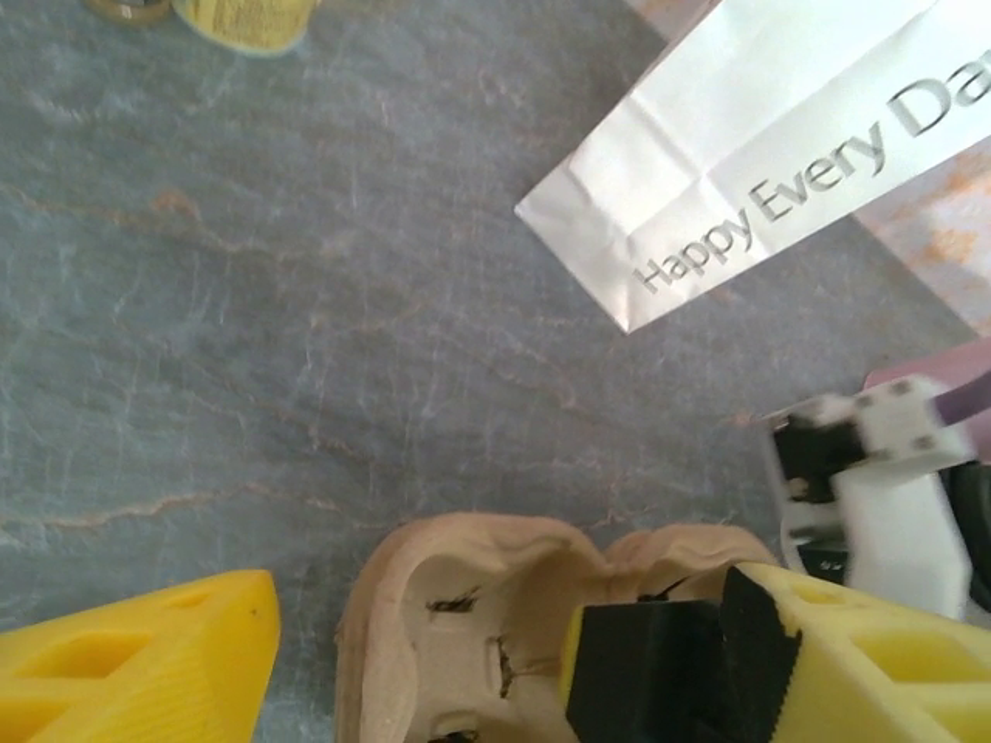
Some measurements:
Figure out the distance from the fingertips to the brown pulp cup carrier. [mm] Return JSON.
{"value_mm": 146}
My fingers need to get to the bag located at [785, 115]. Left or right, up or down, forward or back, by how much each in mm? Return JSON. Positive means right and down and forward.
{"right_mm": 127, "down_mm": -58, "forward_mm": 224}
